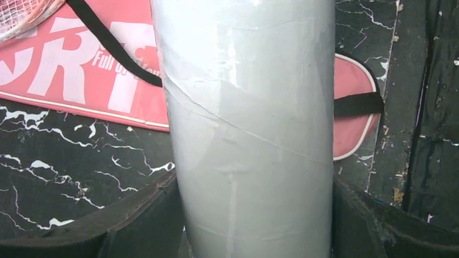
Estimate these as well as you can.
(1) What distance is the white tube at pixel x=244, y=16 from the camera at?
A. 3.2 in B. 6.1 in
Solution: A
